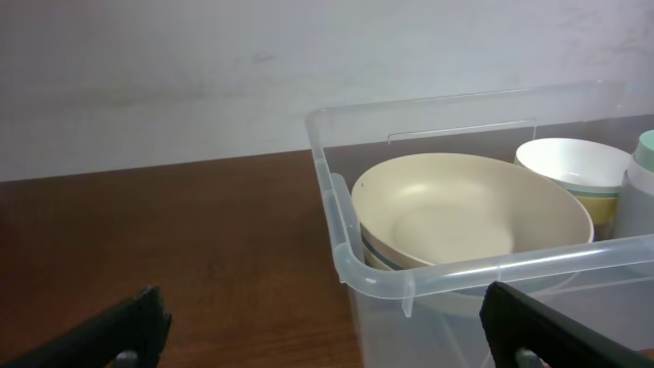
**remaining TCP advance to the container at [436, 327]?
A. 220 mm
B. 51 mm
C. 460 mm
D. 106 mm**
D

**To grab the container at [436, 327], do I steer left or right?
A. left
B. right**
B

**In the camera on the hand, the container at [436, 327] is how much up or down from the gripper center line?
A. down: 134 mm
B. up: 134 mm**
A

